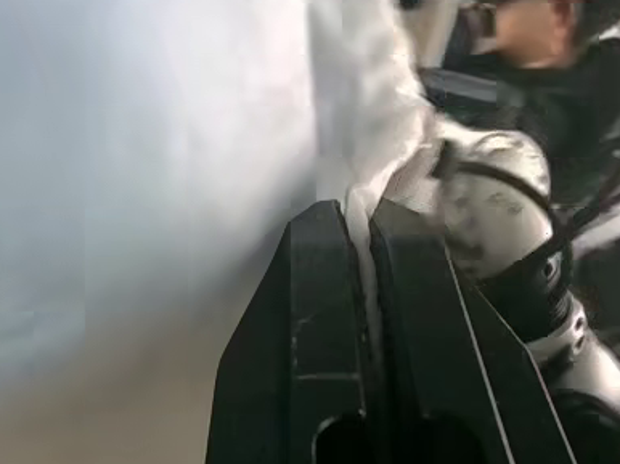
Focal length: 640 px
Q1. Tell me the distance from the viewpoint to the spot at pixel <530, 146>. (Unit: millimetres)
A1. roughly 289 millimetres

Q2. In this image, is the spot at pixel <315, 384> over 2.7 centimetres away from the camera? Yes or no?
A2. yes

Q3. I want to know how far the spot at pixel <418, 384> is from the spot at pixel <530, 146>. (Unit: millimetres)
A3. roughly 251 millimetres

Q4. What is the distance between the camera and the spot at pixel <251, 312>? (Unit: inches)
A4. roughly 2.9 inches

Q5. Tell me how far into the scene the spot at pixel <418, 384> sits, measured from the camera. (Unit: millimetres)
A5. roughly 62 millimetres

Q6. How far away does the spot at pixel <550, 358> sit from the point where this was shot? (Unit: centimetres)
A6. roughly 28.3 centimetres

